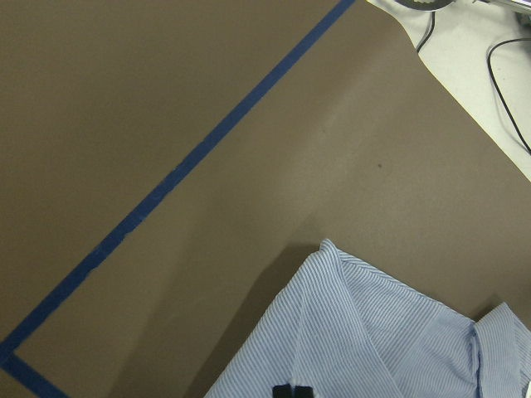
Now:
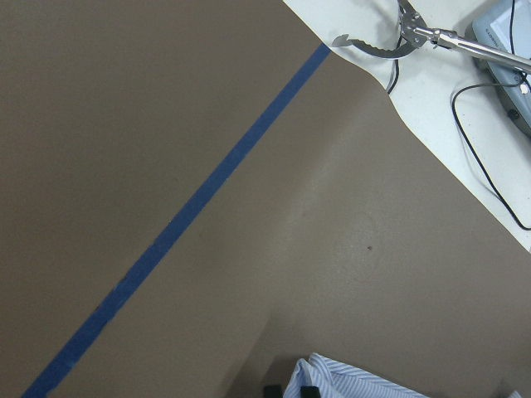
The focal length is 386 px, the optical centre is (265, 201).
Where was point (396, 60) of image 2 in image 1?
[432, 12]
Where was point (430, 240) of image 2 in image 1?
[437, 166]
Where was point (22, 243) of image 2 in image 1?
[110, 130]
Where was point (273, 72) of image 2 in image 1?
[306, 13]
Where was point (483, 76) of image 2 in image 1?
[525, 32]
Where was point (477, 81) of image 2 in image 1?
[517, 36]
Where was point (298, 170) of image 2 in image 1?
[321, 96]
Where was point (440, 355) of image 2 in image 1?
[435, 261]
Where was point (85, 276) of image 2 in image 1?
[152, 159]
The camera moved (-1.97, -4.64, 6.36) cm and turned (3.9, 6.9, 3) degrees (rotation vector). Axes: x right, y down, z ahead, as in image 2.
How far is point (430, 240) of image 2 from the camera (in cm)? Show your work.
In image 1: (437, 166)
Lens distortion: small
Without the rotation = (437, 166) rotated by (-3.9, -6.9, -3) degrees = (382, 186)
Disparity in y = 186 − 240 = -54 px
Pixels from centre = 186 − 201 = -15 px
Depth = (focal length × move down − pixels from centre × move ahead) ÷ disparity = (386 × (-4.64) − (-15) × 6.36) ÷ (-54) = (-1791.04 − (-95.4)) ÷ (-54) = -1695.64 ÷ (-54) = 31.4 cm
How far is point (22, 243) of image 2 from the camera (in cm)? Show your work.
In image 1: (110, 130)
Lens distortion: small
Without the rotation = (110, 130) rotated by (-3.9, -6.9, -3) degrees = (52, 163)
Disparity in y = 163 − 243 = -80 px
Pixels from centre = 163 − 201 = -38 px
Depth = (focal length × move down − pixels from centre × move ahead) ÷ disparity = (386 × (-4.64) − (-38) × 6.36) ÷ (-80) = (-1791.04 − (-241.68)) ÷ (-80) = -1549.36 ÷ (-80) = 19.4 cm
